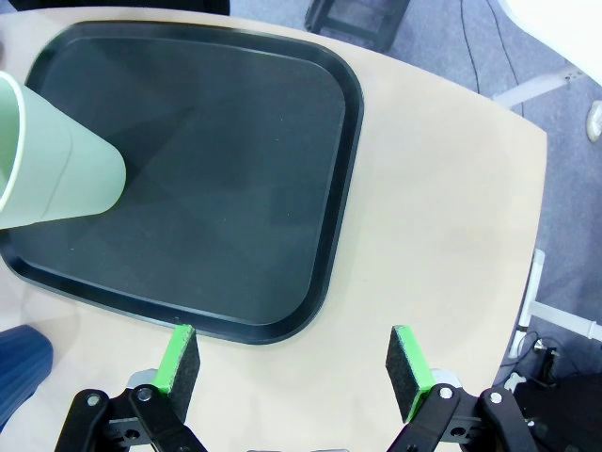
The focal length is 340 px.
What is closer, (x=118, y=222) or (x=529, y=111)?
(x=118, y=222)

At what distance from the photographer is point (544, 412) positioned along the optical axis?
104.3 centimetres

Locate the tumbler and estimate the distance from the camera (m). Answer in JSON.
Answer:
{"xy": [52, 160], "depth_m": 0.143}

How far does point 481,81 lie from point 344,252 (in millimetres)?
1301

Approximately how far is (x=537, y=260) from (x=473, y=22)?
3.582ft

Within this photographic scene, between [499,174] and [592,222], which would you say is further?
[592,222]

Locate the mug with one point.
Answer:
(19, 370)

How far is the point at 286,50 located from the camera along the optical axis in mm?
279

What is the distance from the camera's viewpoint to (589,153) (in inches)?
50.03

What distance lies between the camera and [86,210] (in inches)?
8.94

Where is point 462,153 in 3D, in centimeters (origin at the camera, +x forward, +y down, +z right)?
(30.7, -7.9, 16.0)

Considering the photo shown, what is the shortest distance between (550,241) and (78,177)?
1688mm

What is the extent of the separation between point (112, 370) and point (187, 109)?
262mm

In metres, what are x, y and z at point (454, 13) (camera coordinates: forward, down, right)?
(1.157, -0.956, 0.667)

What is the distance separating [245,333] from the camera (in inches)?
11.13

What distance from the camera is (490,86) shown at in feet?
3.888

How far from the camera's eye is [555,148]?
1.245 metres

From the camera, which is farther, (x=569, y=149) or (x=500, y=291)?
(x=569, y=149)

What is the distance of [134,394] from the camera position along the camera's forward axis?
89mm
